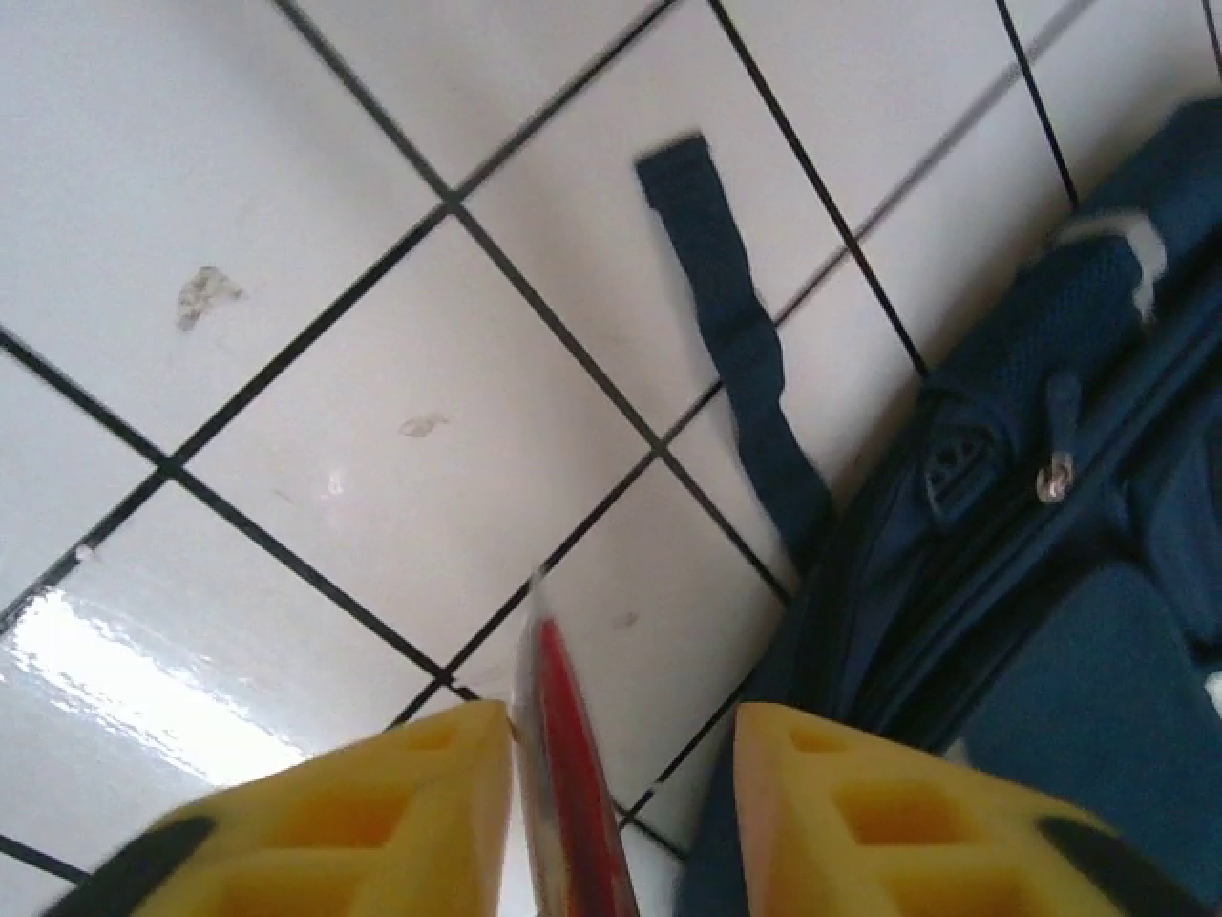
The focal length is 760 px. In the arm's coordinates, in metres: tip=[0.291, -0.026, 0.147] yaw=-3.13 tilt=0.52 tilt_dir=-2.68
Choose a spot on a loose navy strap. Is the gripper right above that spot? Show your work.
Loose navy strap: pixel (736, 365)
Where the gripper would land: (392, 478)
Offset right in the image ~ 0.110 m
Offset up in the image ~ 0.027 m
Image right, in the arm's axes = (cos(yaw), sin(yaw)) = (cos(-3.13), sin(-3.13)) = (-1.000, -0.012)
Image up, in the arm's axes = (-sin(yaw), cos(yaw)) = (0.012, -1.000)
Move = offset right * image right + offset up * image up = 0.110 * (-1.000, -0.012) + 0.027 * (0.012, -1.000) = (-0.110, -0.028) m
New position = tip + move = (0.291, -0.026) + (-0.110, -0.028) = (0.181, -0.054) m
Length of the move = sqrt((-0.110)**2 + (-0.028)**2) = 0.114 m
Lined up (within 0.02 m)? 0.114 >= 0.02, so no
